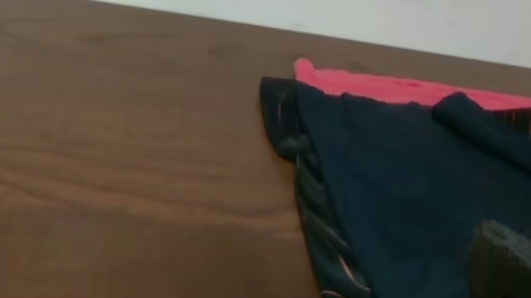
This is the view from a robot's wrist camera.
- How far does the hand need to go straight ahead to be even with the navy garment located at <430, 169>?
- roughly 9.7 inches
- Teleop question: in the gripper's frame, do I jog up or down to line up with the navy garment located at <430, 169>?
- down
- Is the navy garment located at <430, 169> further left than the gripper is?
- no
